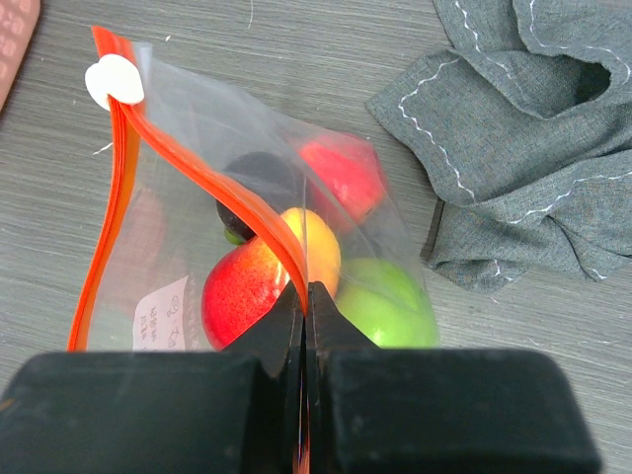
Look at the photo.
> Can you tell how far point 440,100 is from the camera?
0.340m
> Kindly provide the distance between point 609,261 and the crumpled grey cloth at 523,148.
0.113m
> Depth to point 24,252, please.
0.386m
> How far away does the crumpled grey cloth at 523,148 sit from the point where this was shot?
0.310m
> What's the as-the-crow-flies distance from point 440,100 to point 24,252?
0.428m
